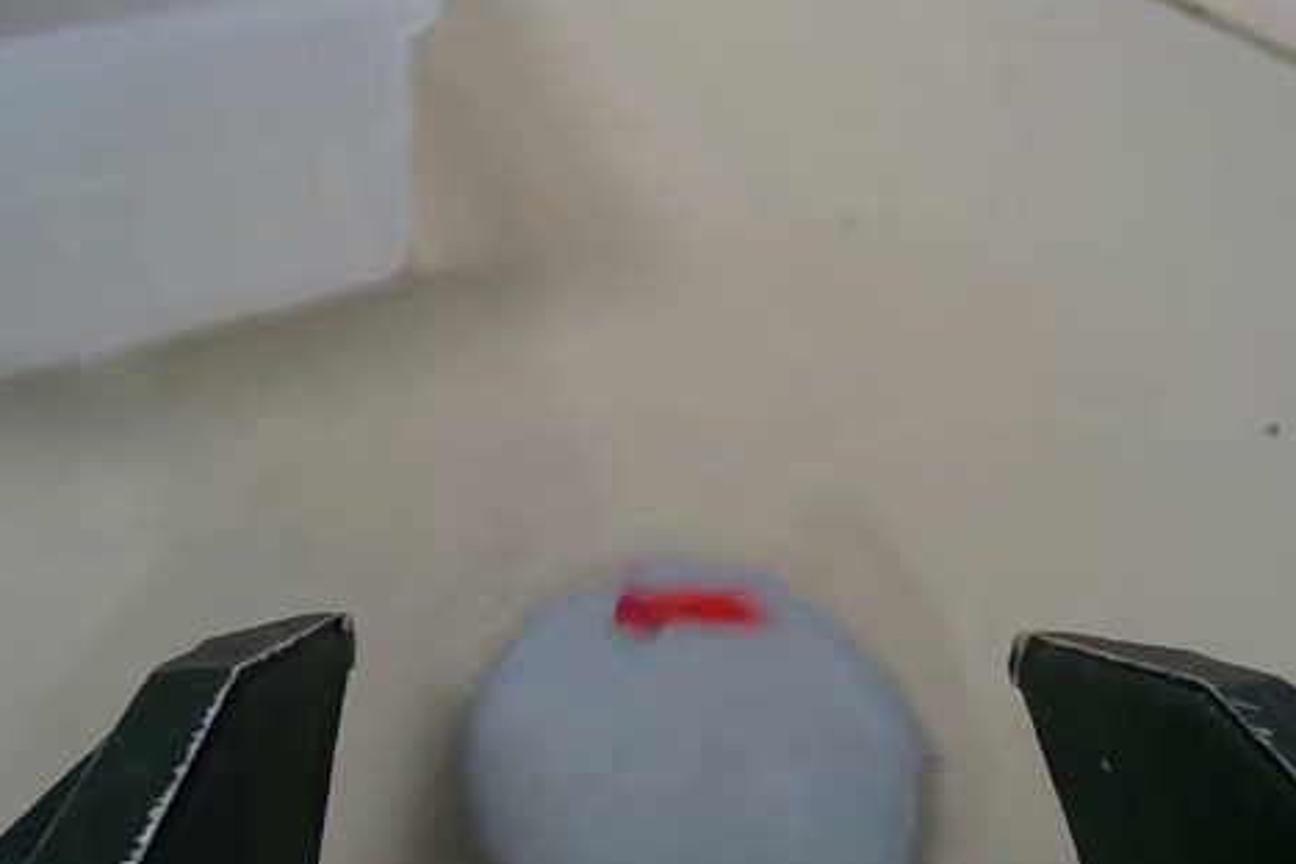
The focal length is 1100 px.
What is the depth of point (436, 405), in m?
0.15
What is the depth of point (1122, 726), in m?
0.09
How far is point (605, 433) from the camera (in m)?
0.15
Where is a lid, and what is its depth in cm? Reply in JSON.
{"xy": [693, 787], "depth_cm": 11.6}
